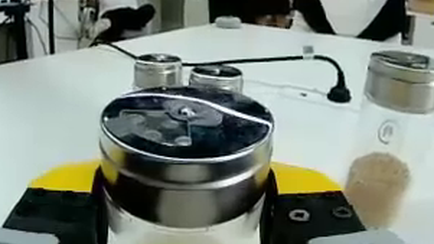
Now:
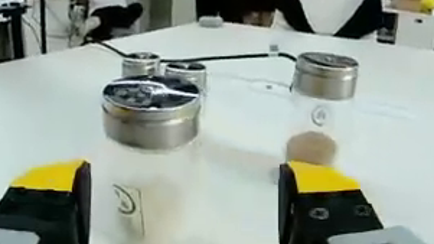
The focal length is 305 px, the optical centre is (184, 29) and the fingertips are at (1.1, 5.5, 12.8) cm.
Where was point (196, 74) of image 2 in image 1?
[232, 81]
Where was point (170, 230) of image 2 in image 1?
out of view
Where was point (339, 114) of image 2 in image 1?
[411, 130]
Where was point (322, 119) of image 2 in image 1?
[388, 136]
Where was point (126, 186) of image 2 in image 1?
out of view
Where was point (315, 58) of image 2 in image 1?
[393, 57]
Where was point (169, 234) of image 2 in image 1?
out of view
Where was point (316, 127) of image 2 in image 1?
[382, 147]
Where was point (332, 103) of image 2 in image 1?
[407, 116]
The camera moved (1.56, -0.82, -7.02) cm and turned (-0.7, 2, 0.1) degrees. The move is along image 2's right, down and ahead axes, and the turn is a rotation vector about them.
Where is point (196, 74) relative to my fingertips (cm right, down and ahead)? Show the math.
Same point in image 1: (232, 81)
Lens distortion: small
Corrected for the turn = (232, 81) rotated by (0.7, -2, -0.1) degrees = (221, 77)
Disparity in x = 221 - 196 = 25 px
Pixels from centre = 221 - 184 = 37 px
Depth = (focal length × move right - pixels from centre × move ahead) / disparity = (305 × 1.56 - 37 × (-7.02)) / 25 = (475.8 - (-259.74)) / 25 = 735.54 / 25 = 29.4 cm
Right of the camera = (x - centre x) × depth / focal length = (196 - 184) × 29.4 / 305 = 1.2 cm
Down from the camera = (y - centre y) × depth / focal length = (74 - 29) × 29.4 / 305 = 4.3 cm
Offset = (right, down, depth) - fingertips = (1.2, 4.3, 29.4) - (1.1, 5.5, 12.8) = (0.1, -1.2, 16.6) cm
Is that point where the fingertips would close? no
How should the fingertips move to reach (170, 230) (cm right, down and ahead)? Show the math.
Same point in image 1: out of view, so can't triangulate
Depth ≈ 15.4 cm
Right of the camera ≈ -0.8 cm
Down from the camera ≈ 12.1 cm
Offset = (right, down, depth) - fingertips = (-0.8, 12.1, 15.4) - (1.1, 5.5, 12.8) = (-1.9, 6.6, 2.6) cm
Is that point where the fingertips would close? no
